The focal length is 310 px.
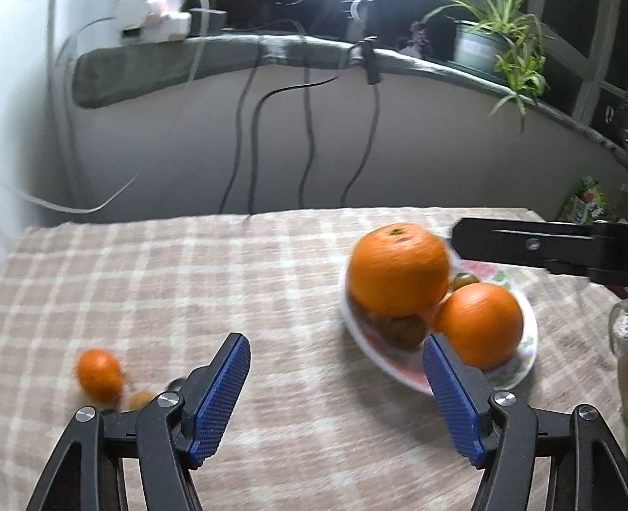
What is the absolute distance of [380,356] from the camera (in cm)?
18.9

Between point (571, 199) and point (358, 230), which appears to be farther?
point (571, 199)

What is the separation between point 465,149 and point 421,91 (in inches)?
6.20

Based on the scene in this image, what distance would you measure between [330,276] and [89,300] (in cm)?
23.1

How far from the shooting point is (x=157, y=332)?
0.22 meters

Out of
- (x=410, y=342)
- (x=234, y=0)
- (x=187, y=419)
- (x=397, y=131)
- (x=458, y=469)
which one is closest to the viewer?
(x=187, y=419)

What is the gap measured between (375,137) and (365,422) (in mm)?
425

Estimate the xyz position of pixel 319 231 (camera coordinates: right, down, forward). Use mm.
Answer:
(6, -26, 340)

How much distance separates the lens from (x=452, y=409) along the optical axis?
0.08 meters

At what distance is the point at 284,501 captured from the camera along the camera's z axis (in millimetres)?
136

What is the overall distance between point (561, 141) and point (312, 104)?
0.61m

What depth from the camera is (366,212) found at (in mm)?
384

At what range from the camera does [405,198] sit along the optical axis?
56.1 cm

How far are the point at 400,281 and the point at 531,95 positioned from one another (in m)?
0.40

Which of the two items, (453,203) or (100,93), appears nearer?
(100,93)

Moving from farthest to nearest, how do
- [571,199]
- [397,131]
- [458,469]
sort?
[571,199] → [397,131] → [458,469]

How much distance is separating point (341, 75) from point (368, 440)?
0.44 metres

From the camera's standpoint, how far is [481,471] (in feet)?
0.49

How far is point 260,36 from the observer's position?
343 millimetres

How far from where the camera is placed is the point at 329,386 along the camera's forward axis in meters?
0.20

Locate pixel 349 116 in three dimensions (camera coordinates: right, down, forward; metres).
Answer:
(0.052, -0.214, 0.440)

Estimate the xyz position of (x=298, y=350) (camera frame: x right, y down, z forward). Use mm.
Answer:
(-12, 71, 224)

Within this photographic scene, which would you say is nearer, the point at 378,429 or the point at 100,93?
the point at 378,429
